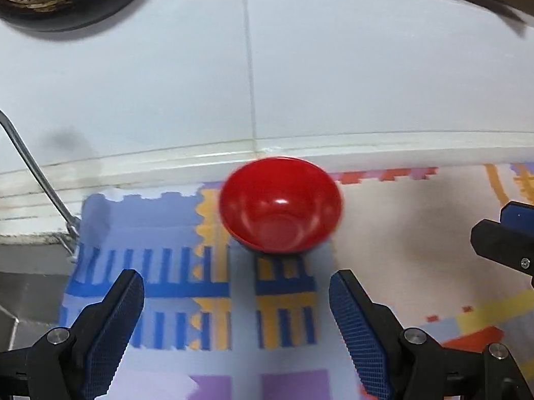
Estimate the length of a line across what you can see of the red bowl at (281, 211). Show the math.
True size: about 11.9 cm
Edges: (218, 206), (343, 206)
Apparent size = 343 - 218 = 125 px
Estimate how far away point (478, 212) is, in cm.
32.4
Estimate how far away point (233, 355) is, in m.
0.254
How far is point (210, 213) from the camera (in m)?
0.362
